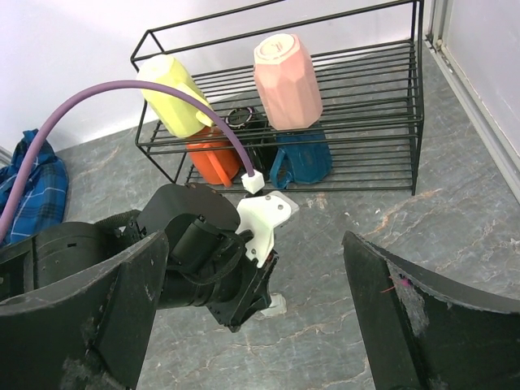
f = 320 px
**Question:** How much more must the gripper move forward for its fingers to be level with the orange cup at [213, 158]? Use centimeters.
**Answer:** Something like 32.5 centimetres.

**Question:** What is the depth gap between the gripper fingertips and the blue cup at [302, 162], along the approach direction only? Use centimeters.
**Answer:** Roughly 29.0 centimetres ahead of the tips.

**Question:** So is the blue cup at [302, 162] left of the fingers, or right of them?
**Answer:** Hmm, right.

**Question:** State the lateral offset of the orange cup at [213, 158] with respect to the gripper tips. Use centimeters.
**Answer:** Close to 7.4 centimetres to the left.

